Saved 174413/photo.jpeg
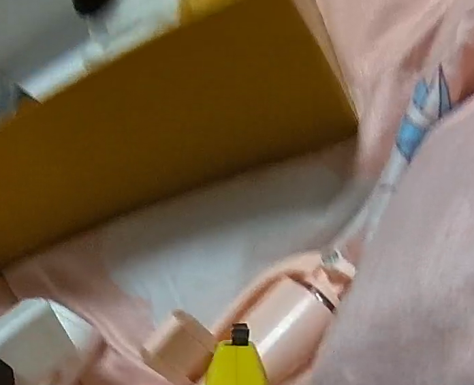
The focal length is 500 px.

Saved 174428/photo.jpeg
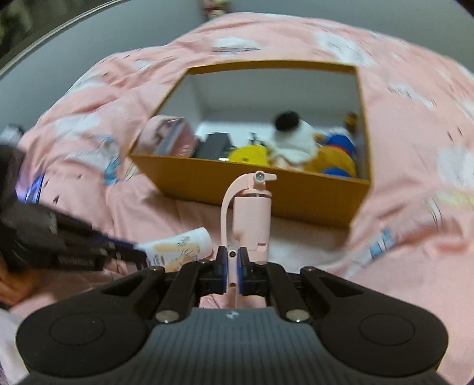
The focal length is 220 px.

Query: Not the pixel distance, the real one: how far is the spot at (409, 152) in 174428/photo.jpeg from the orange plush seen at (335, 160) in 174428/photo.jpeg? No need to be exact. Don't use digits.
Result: Sixteen centimetres
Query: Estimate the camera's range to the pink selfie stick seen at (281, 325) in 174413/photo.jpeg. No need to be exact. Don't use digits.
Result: Twenty-two centimetres
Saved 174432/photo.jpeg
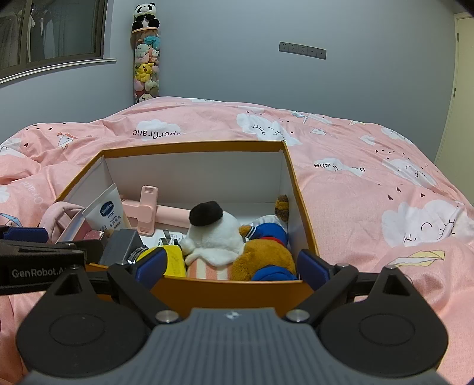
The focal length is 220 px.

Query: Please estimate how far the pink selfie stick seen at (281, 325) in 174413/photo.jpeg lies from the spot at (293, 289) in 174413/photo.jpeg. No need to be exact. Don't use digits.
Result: Two centimetres
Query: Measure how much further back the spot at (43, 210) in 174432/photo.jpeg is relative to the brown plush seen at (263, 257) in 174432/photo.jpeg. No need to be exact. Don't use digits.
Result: Eight centimetres
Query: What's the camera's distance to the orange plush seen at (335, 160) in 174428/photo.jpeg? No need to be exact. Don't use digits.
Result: Twenty-three centimetres
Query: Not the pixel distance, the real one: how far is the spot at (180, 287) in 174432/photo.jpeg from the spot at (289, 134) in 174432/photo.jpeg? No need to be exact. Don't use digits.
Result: Seventy-three centimetres
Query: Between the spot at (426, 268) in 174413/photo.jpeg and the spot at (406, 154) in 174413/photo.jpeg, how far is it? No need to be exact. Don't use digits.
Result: Seven centimetres
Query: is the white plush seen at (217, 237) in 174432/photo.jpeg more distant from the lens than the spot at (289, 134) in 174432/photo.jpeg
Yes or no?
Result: No
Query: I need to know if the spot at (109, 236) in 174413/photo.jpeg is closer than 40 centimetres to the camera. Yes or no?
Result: Yes
